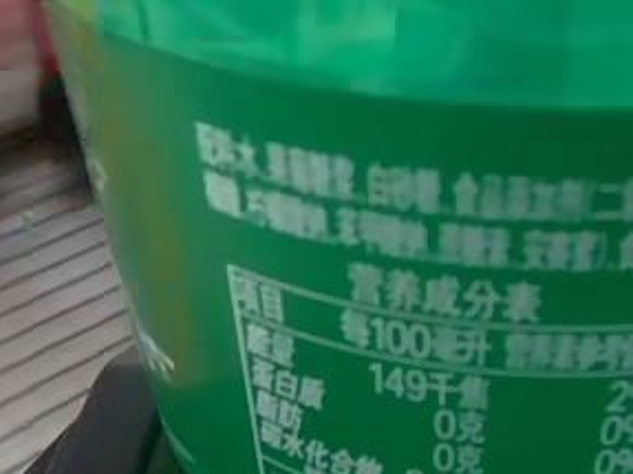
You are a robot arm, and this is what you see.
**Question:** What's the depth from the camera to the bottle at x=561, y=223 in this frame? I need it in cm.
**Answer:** The camera is separated from the bottle at x=561, y=223 by 4.7 cm.

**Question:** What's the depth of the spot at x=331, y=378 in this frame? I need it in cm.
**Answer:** The camera is separated from the spot at x=331, y=378 by 5.4 cm.

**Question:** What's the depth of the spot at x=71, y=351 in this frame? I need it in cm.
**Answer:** The camera is separated from the spot at x=71, y=351 by 31.8 cm.

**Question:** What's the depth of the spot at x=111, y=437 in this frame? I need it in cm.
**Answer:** The camera is separated from the spot at x=111, y=437 by 7.1 cm.

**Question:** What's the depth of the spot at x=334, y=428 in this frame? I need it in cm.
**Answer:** The camera is separated from the spot at x=334, y=428 by 5.5 cm.

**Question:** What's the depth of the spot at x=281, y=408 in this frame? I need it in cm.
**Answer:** The camera is separated from the spot at x=281, y=408 by 5.6 cm.

